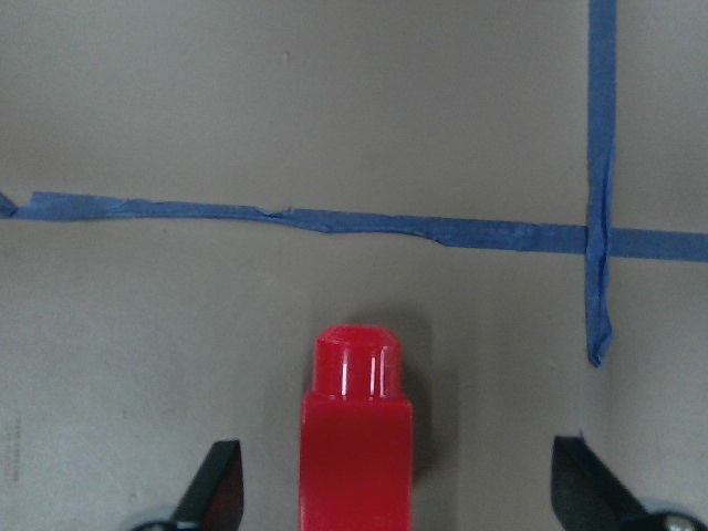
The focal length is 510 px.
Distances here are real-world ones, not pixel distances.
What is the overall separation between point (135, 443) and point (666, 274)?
0.625 feet

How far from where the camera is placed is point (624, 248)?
7.05 inches

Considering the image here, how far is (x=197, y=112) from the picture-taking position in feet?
0.590

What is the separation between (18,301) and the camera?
6.88 inches

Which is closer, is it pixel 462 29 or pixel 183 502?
pixel 183 502

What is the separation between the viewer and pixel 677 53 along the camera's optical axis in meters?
0.184

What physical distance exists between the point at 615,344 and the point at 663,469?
0.045 m

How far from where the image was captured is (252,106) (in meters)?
0.180

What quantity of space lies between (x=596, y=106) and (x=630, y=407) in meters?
0.105

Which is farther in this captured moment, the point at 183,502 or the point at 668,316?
the point at 668,316

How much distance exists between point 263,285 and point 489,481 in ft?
0.331

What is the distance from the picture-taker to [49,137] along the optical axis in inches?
7.03

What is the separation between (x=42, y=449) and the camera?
0.563ft

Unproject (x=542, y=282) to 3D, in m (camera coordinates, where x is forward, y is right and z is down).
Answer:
(0.178, 0.064, 0.006)

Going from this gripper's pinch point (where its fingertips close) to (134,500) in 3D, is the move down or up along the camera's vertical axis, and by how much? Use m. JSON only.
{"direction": "down", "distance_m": 0.021}

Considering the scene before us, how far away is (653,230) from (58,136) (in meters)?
0.210

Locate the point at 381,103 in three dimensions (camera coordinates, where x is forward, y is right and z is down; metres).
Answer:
(0.181, 0.009, -0.057)

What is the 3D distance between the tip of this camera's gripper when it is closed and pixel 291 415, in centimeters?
3.7

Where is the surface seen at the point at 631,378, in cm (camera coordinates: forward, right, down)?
(17.6, 9.4, 3.9)

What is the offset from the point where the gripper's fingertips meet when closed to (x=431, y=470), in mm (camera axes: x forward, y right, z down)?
(13, 14, 11)

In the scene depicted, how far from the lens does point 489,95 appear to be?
0.596 feet

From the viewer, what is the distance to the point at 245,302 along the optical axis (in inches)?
6.93

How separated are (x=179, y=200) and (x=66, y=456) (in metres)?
0.094

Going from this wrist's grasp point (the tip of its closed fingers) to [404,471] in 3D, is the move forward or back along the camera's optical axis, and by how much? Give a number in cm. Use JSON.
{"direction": "back", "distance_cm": 1.9}
